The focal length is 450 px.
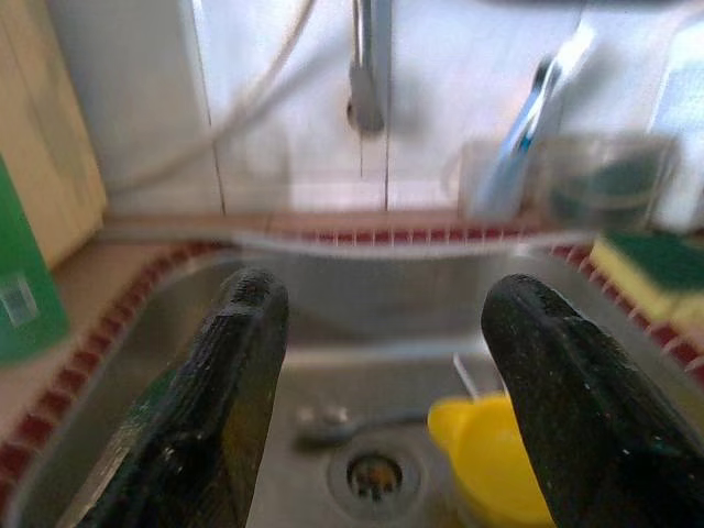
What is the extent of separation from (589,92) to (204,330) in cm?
52.9

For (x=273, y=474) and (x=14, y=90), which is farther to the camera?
(x=273, y=474)

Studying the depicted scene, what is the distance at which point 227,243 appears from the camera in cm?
44.9

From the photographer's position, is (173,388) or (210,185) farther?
(210,185)

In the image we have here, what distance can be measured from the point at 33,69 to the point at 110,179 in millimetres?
150

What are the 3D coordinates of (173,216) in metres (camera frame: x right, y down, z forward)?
(-0.207, -0.051, 0.504)

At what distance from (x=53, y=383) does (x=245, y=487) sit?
27.2cm

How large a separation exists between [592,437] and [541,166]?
420mm

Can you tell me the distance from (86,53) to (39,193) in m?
0.174

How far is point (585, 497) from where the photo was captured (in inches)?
2.58

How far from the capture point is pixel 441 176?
1.680 feet

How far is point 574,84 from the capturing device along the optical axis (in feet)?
1.554

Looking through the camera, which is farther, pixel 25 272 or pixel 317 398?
pixel 317 398

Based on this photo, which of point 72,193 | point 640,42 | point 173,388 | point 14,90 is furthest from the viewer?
point 640,42

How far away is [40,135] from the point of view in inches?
13.97

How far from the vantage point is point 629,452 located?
57 millimetres

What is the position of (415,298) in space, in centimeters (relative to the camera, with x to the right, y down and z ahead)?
(6.5, 4.1, 48.4)

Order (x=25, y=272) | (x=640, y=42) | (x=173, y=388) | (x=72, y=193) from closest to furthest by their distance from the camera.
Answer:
(x=173, y=388), (x=25, y=272), (x=72, y=193), (x=640, y=42)

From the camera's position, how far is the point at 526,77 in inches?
18.40

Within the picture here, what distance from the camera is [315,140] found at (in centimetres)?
48.7

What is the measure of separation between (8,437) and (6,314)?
0.076 metres

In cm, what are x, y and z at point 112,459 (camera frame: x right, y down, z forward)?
(-3.1, 2.5, 5.6)

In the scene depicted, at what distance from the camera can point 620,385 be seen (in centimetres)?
6.4
